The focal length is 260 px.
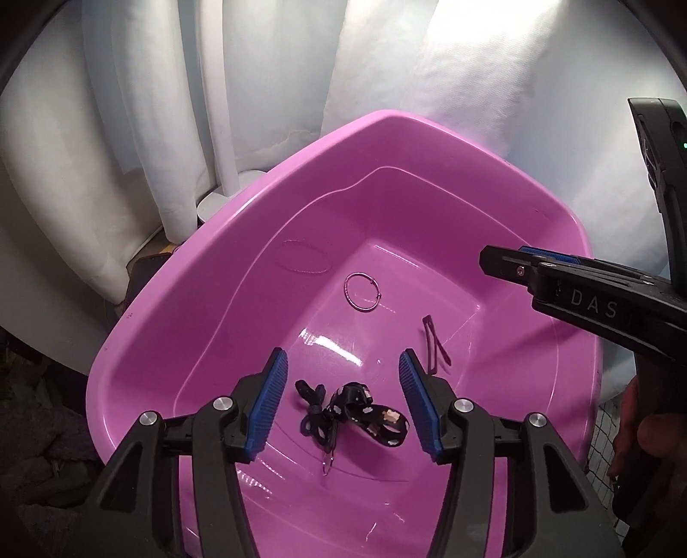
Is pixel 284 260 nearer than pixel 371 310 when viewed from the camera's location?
Yes

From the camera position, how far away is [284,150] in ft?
1.32

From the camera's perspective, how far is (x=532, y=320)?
215 mm

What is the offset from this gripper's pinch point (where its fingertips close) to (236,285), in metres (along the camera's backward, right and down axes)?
(-0.036, -0.071, -0.036)

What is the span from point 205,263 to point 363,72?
0.975ft

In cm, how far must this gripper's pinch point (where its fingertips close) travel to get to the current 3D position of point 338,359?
16.4

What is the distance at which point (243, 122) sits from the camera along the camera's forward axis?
11.44 inches

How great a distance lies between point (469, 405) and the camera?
71mm

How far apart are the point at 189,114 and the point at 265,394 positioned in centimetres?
33.2

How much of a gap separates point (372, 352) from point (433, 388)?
8.51 inches

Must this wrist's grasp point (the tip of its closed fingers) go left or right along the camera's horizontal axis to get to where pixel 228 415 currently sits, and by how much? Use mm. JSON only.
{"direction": "left", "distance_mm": 35}

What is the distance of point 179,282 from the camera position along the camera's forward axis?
0.12 meters

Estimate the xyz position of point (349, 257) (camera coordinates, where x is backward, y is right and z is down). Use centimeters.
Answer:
(-34.5, 0.7, -3.9)

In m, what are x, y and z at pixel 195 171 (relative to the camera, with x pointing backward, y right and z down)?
(-0.292, -0.202, -0.158)

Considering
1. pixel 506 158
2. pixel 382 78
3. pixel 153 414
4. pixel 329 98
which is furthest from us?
pixel 329 98

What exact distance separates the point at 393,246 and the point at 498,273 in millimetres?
228

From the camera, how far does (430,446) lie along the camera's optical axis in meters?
0.07

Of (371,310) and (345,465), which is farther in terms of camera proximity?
(371,310)

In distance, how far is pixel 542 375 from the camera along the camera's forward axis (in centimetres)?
15.9

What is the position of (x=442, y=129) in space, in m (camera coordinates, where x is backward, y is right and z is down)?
(-0.216, 0.099, -0.159)

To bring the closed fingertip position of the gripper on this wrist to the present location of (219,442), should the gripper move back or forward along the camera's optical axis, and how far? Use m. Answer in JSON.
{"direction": "back", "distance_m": 0.074}

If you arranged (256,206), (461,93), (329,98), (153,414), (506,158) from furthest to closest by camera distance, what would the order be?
1. (329,98)
2. (506,158)
3. (461,93)
4. (256,206)
5. (153,414)

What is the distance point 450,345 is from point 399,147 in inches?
9.53

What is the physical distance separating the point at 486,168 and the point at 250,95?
0.981 feet

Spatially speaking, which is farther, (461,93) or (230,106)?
(230,106)

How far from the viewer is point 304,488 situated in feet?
0.69

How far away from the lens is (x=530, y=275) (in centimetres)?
10.5
